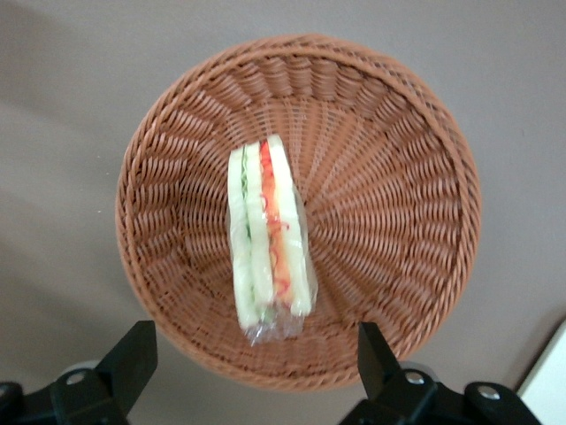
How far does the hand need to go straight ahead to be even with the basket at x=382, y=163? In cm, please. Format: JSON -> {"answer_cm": 15.1}
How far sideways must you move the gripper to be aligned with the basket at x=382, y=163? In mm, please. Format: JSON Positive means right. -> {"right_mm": 98}
